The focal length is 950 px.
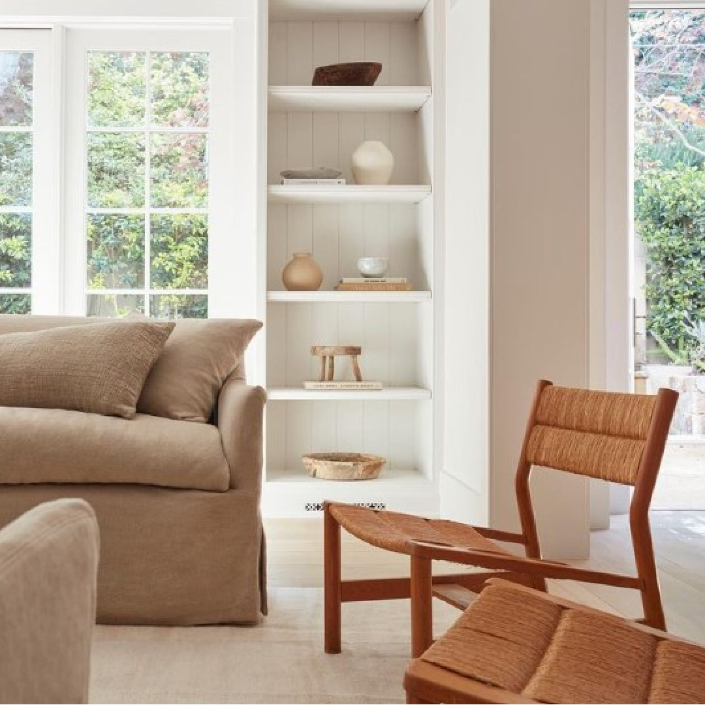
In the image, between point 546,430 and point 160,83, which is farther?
point 160,83

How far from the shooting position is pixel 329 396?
14.0 ft

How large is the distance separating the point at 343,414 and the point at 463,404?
3.56 feet

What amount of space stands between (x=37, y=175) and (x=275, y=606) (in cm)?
275

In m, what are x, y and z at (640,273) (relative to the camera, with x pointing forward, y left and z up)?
(6.16, -1.86, 0.51)

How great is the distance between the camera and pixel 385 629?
256 cm

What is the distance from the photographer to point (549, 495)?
3.39 m

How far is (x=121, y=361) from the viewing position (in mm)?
2963

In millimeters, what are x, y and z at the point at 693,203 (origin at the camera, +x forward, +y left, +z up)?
(6164, -2205, 964)

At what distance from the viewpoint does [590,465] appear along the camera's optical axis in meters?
2.06

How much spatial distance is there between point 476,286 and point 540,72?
791 mm

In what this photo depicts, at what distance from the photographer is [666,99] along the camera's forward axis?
6.13 m

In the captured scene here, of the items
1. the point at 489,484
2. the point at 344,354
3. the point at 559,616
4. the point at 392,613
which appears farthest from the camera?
the point at 344,354

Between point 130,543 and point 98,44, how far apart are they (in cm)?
295

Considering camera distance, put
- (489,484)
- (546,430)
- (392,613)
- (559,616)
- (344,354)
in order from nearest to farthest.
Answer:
(559,616), (546,430), (392,613), (489,484), (344,354)

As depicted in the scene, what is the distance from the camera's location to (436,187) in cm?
427

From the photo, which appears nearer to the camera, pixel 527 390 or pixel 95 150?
pixel 527 390

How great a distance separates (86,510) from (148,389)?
7.57 ft

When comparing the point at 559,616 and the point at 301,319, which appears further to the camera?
the point at 301,319

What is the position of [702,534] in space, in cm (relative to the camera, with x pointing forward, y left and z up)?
(389, -143, -74)

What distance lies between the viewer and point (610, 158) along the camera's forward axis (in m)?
4.29

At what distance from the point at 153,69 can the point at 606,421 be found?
11.2 feet

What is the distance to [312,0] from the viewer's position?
171 inches
